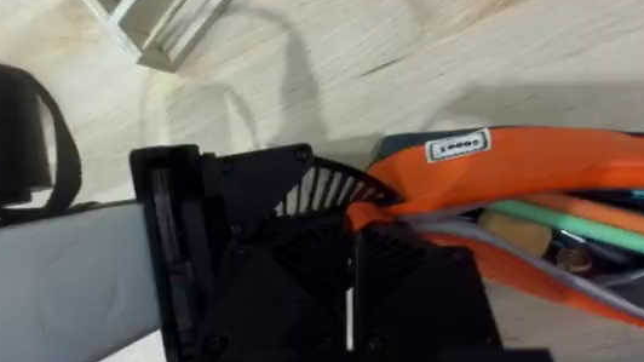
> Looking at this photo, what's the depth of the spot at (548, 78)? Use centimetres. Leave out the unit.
28.4
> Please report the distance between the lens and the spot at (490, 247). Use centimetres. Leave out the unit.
22.8
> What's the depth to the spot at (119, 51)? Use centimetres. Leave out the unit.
41.0
